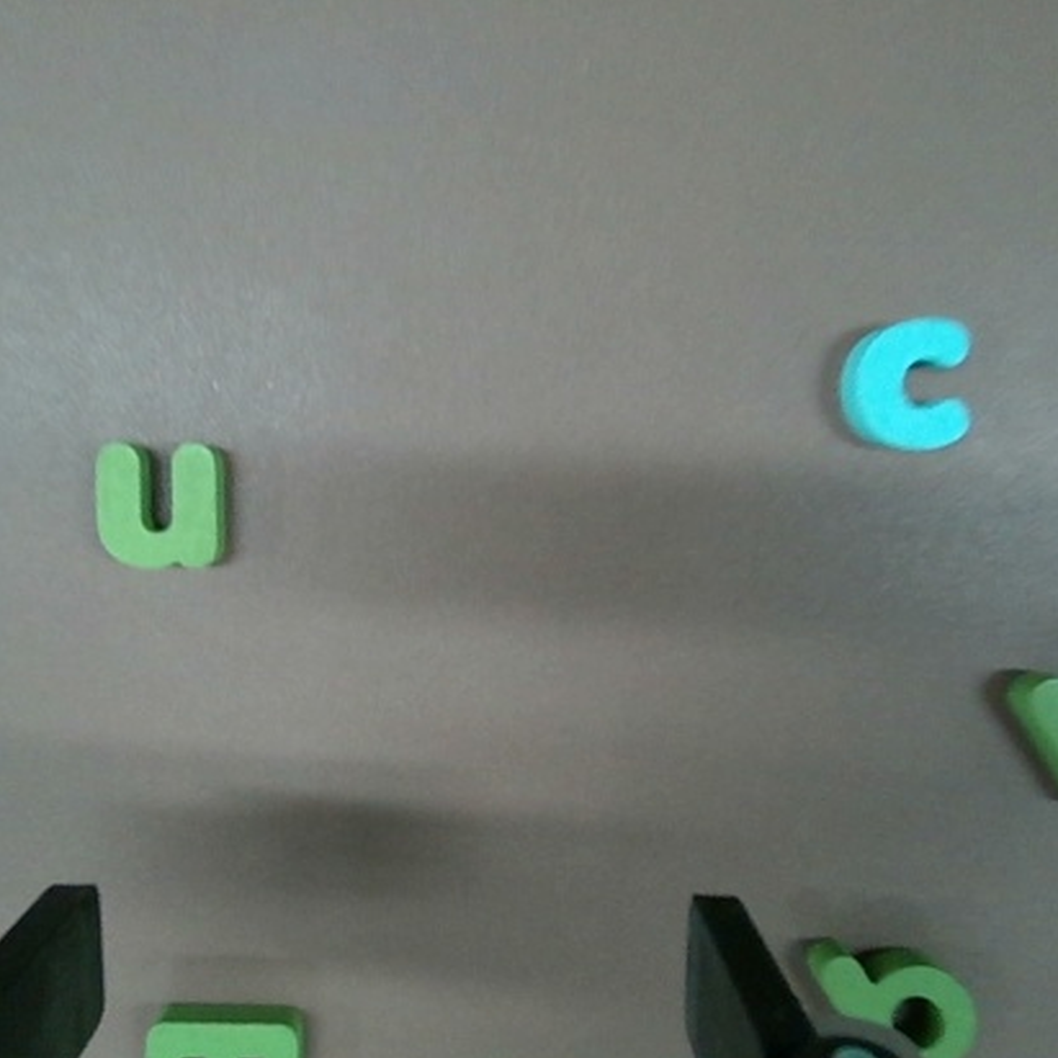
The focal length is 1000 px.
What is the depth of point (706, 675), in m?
0.202
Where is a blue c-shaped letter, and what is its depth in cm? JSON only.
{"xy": [881, 413], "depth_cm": 18.9}
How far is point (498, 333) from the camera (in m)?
0.195
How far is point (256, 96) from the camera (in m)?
0.190
